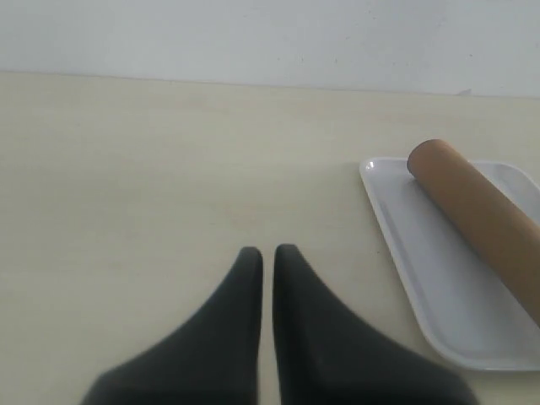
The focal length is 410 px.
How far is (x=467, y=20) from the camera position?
0.62m

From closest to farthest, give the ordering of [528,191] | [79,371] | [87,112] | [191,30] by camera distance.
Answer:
[79,371] < [528,191] < [87,112] < [191,30]

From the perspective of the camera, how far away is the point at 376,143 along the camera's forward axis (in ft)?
1.77

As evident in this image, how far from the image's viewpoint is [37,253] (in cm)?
34.9

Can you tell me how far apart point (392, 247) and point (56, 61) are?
578 mm

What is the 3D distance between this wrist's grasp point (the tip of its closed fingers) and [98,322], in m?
0.23

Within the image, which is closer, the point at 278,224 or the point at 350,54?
the point at 278,224

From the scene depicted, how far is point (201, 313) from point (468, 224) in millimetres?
353

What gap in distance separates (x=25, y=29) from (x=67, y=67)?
7.3 centimetres

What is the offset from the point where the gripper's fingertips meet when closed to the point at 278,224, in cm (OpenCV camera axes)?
(0.8, 0.7, 27.7)

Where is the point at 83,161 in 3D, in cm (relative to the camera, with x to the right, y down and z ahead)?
(-20.6, -2.5, 46.5)

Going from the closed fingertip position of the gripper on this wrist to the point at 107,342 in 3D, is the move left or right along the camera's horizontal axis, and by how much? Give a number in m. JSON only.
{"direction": "left", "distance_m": 0.112}

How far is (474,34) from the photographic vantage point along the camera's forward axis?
62.9 cm

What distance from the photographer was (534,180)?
1.592 ft

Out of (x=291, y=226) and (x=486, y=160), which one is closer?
(x=291, y=226)

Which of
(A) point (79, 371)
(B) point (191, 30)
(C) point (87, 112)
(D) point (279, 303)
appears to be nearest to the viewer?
(D) point (279, 303)

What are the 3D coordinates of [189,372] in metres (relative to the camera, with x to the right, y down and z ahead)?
(-0.011, 0.025, 0.056)

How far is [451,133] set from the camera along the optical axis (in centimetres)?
57.3

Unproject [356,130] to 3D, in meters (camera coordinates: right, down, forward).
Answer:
(0.120, -0.073, 0.567)

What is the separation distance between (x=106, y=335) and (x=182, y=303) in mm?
55

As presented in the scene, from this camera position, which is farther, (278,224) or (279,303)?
(278,224)

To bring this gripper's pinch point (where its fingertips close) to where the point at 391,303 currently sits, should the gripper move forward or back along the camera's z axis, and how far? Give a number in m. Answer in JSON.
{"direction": "forward", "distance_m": 0.208}

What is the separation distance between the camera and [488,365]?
29.1cm

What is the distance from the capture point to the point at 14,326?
11.53 inches

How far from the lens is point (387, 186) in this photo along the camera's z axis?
457 millimetres

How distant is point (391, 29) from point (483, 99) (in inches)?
7.75

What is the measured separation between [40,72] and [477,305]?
0.68 m
